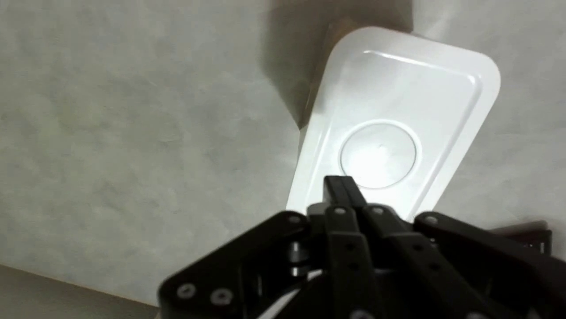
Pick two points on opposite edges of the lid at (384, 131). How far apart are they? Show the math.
Physical span ~ 10.7 cm
Opposite edges: (310, 112), (466, 153)
Apparent span = sqrt((466 - 310)**2 + (153 - 112)**2) = 161 px
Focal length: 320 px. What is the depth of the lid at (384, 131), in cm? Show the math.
Depth = focal length * physical span / apparent span = 320 * 10.7 / 161 = 21.3 cm
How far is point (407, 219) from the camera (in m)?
0.246
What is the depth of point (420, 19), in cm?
32.4
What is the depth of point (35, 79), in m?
0.400
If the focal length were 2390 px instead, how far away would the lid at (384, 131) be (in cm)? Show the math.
Depth = focal length * physical span / apparent span = 2390 * 10.7 / 161 = 158.8 cm
